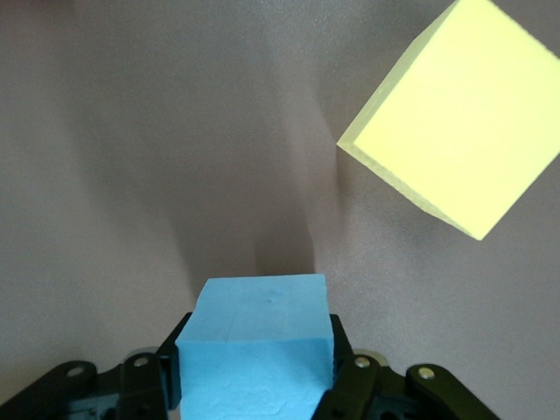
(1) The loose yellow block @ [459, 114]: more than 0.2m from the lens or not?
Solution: no
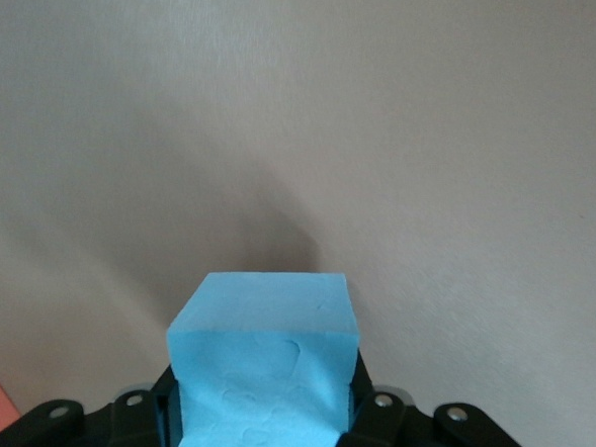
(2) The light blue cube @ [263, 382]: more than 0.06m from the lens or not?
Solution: yes
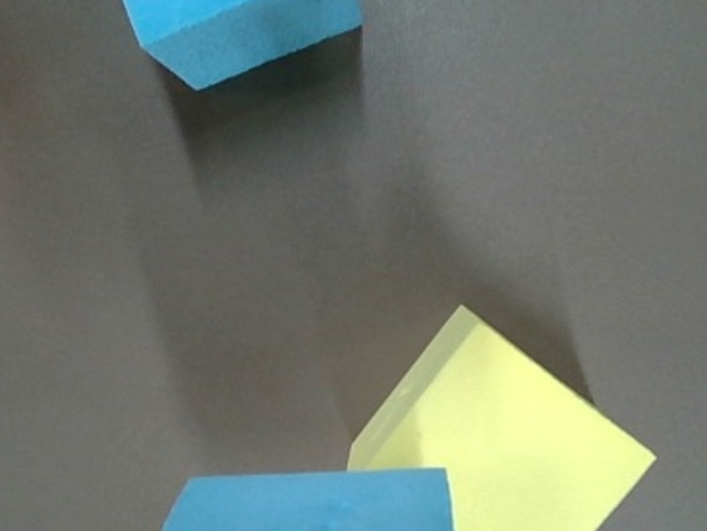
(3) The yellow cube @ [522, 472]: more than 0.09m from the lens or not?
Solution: yes
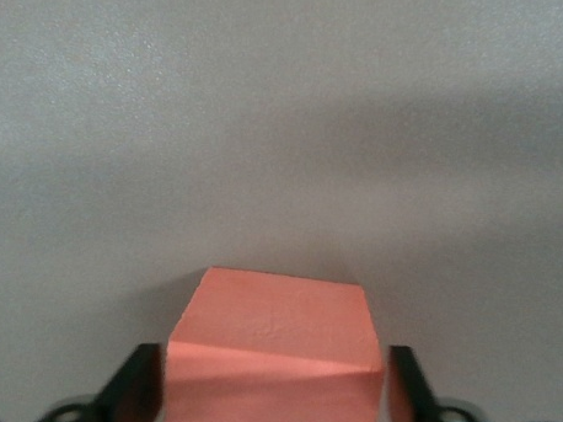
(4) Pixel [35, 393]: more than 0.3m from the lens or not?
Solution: no
